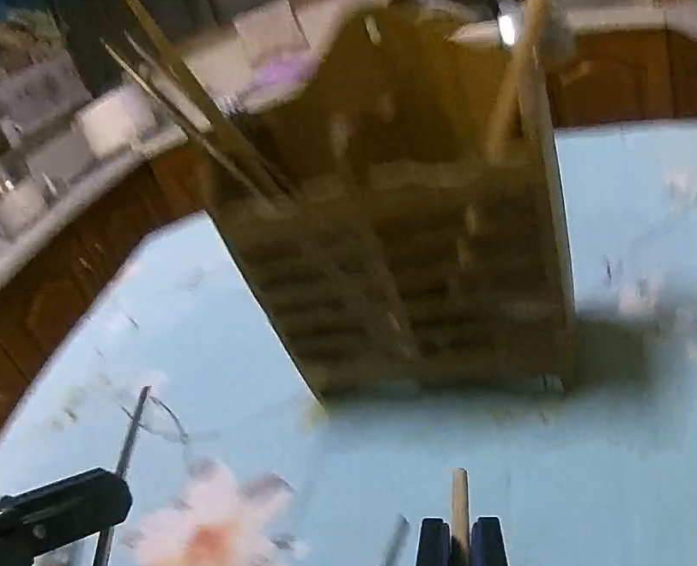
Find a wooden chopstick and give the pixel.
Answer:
(460,496)

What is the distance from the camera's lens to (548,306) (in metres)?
0.21

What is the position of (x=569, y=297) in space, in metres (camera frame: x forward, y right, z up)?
(0.216, 0.095, -0.004)

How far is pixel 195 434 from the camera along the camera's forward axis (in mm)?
306

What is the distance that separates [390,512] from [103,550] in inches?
6.98

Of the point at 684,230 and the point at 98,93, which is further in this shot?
the point at 98,93

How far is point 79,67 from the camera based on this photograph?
2.08 meters

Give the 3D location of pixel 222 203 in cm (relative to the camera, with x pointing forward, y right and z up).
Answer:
(23.9, -5.8, 3.8)

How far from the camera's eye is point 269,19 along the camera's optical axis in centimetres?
170.7

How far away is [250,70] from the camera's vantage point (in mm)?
1860

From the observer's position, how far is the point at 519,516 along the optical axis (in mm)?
182

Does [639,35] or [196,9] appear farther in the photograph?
[196,9]

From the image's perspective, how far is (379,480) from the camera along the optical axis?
22.5 centimetres

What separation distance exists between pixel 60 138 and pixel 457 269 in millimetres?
1973

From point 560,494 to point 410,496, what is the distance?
0.06 metres

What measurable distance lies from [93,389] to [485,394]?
1.107 feet

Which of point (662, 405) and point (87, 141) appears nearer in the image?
point (662, 405)

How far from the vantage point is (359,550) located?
19.7cm
